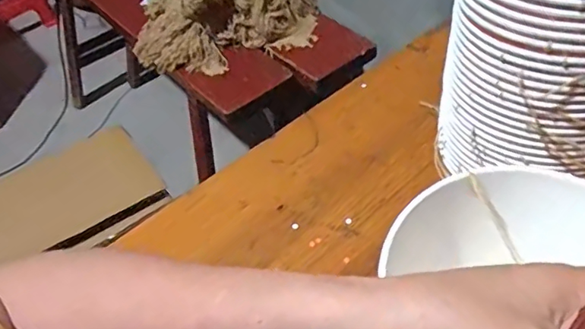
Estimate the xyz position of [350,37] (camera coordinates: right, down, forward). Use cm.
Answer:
(11.6, -25.4, 102.6)

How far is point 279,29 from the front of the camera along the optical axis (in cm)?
102.1

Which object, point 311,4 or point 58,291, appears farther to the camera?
point 311,4

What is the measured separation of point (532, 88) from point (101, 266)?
0.308 m

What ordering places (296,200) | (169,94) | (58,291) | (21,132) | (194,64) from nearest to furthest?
(58,291)
(296,200)
(194,64)
(21,132)
(169,94)

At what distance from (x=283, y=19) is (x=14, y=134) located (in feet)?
3.425

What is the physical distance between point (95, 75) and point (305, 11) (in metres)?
0.914

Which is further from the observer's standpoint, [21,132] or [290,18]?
[21,132]

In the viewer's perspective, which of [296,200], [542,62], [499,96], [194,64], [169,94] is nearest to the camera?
[542,62]

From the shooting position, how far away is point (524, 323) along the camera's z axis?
202mm

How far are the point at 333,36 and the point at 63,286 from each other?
2.782 ft

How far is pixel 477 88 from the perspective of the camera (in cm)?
41.1

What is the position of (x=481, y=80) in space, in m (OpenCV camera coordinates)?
(0.148, -0.066, 0.403)

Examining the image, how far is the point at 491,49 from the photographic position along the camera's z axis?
37.7 cm

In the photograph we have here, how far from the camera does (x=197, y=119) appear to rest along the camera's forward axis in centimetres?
107.5

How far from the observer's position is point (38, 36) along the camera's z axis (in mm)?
2151

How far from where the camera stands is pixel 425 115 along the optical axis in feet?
1.842

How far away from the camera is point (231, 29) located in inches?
39.71

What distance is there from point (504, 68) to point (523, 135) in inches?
2.44

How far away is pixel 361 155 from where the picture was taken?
0.536m

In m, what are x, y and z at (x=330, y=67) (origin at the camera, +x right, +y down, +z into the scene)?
(0.075, -0.191, 1.012)

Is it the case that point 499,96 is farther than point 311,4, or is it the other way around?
point 311,4

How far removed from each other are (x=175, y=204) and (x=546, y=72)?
355mm
